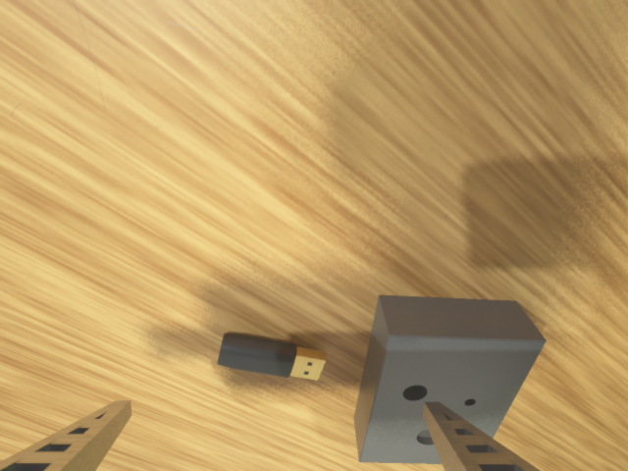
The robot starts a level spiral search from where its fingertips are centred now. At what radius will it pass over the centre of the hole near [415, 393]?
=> Around 5 cm
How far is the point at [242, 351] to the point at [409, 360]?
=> Around 6 cm
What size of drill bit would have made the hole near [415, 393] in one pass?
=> Around 1 cm
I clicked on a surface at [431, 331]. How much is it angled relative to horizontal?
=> Around 89 degrees
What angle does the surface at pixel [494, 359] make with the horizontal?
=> Around 0 degrees
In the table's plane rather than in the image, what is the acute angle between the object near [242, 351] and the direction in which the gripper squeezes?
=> Around 15 degrees
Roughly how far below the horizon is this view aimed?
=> Around 60 degrees
